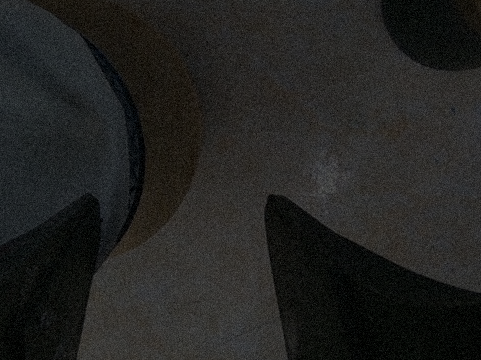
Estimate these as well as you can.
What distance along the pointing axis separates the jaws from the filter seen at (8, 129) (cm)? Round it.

2 cm

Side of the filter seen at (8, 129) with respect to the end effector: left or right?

left

